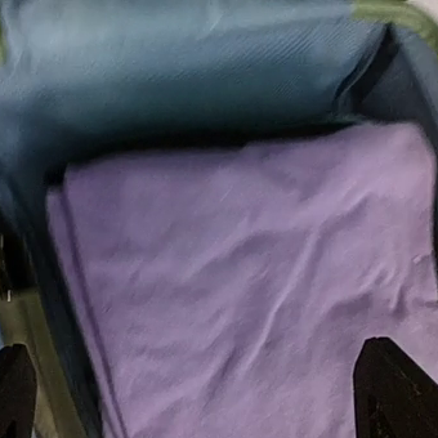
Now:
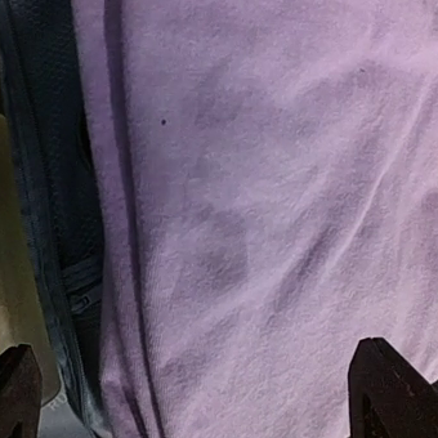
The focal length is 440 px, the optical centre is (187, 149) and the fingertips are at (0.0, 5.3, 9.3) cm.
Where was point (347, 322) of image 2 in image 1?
[269, 404]
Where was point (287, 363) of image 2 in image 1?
[226, 433]
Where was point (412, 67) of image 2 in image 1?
[294, 227]
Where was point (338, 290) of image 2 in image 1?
[255, 384]
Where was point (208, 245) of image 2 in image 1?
[147, 367]
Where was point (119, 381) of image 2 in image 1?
out of view
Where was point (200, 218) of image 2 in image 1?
[138, 353]
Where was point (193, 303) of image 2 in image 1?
[145, 398]
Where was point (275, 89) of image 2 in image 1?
[174, 277]
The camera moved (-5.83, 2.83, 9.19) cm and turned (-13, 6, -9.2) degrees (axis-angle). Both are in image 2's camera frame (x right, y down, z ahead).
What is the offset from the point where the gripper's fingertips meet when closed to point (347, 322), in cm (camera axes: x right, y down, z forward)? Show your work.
Match in image 1: (269, 404)
Lens distortion: large, but it has little effect on this depth
Without the rotation = (269, 404) rotated by (13, -6, 9.2) degrees = (187, 288)
Disparity in x = 187 - 347 = -160 px
Pixels from centre = 187 - 187 = 0 px
Depth = (focal length · move right - pixels from centre · move ahead) / disparity = (440 · (-5.83) - 0 · 9.19) / (-160) = (-2565.2 - 0) / (-160) = -2565.2 / (-160) = 16.0 cm
Right of the camera ≈ 6.5 cm
Down from the camera ≈ 7.0 cm
Offset = (right, down, depth) - fingertips = (6.5, 7.0, 16.0) - (0.0, 5.3, 9.3) = (6.5, 1.7, 6.7) cm
Would the fingertips close on that exact spot? no
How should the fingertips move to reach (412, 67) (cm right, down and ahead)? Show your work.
Match in image 1: (294, 227)
Lens distortion: too large to triangulate
Depth ≈ 16.1 cm
Right of the camera ≈ 9.2 cm
Down from the camera ≈ -3.3 cm
Offset = (right, down, depth) - fingertips = (9.2, -3.3, 16.1) - (0.0, 5.3, 9.3) = (9.2, -8.6, 6.8) cm
Would the fingertips close on that exact spot? no
